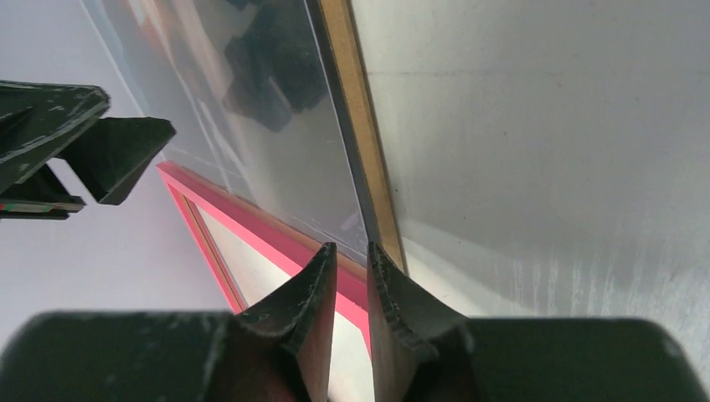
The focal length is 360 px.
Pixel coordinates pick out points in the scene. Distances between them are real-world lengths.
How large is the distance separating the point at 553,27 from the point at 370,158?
7.4 cm

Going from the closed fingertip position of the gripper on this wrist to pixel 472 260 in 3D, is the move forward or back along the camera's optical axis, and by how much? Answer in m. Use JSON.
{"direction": "back", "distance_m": 0.024}

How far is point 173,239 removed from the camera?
21.64 inches

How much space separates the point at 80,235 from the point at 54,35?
0.248 metres

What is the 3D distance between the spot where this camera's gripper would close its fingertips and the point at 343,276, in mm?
54

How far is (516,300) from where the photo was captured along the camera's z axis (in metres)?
0.119

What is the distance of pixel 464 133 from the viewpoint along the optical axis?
103mm

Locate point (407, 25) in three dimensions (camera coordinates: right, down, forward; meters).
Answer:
(0.015, -0.048, 0.100)

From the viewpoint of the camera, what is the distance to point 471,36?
8.8 centimetres

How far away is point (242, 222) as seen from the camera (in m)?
0.277

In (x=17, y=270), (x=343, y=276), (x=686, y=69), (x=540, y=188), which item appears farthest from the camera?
(x=17, y=270)

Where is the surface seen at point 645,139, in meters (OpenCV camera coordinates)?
(0.059, -0.011, 0.071)

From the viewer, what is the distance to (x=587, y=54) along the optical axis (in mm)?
72

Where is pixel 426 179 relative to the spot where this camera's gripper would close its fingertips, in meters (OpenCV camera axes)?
(0.027, -0.024, -0.026)

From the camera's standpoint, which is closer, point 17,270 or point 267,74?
point 267,74

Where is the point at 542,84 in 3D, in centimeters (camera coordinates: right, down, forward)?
(4.3, -2.5, 8.1)

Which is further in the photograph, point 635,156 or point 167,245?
point 167,245

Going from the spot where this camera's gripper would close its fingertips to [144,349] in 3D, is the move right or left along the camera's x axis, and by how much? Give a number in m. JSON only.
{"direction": "left", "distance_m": 0.017}

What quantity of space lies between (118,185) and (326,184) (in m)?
0.170

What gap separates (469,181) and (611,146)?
1.56 inches

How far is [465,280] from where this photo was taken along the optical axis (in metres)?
0.134

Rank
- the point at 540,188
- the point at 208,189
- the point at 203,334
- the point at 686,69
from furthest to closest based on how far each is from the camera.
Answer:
the point at 208,189, the point at 540,188, the point at 686,69, the point at 203,334

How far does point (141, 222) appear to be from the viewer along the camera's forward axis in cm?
51.7

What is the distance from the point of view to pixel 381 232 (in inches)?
5.98

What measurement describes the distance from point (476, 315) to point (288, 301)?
3.46 inches

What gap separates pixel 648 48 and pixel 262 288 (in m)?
0.403
